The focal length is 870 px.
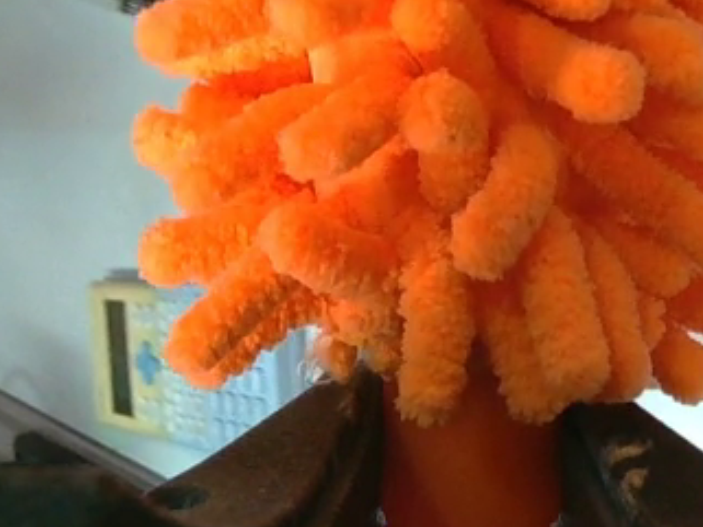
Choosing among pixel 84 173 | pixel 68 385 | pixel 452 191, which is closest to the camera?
pixel 452 191

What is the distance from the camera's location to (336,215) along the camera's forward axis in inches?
3.93

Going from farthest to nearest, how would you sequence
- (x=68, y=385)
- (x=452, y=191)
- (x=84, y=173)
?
(x=68, y=385) → (x=84, y=173) → (x=452, y=191)

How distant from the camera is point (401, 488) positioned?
0.111 meters

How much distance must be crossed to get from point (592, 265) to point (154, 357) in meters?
0.358

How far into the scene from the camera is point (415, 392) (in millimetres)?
101

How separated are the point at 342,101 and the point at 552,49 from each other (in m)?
0.025

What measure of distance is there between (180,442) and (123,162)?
151mm

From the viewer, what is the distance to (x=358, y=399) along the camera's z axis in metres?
0.111

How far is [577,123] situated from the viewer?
0.103 metres

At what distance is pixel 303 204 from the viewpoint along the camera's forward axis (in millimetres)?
101

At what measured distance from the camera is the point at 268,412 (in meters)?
0.375

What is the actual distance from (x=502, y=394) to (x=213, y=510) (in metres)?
0.041

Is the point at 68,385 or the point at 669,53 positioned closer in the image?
the point at 669,53

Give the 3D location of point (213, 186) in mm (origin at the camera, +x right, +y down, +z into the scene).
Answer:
(-16, -9, 106)

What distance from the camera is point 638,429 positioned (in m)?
0.098

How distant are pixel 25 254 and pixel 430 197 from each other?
1.710ft

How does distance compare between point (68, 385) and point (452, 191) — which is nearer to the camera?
point (452, 191)

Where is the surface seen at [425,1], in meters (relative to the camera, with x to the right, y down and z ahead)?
(0.008, -0.029, 0.094)

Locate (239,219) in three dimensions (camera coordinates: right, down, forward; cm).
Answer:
(-1.3, -0.5, 10.7)

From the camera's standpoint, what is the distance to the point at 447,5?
0.094 m

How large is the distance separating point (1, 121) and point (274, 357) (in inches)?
12.56
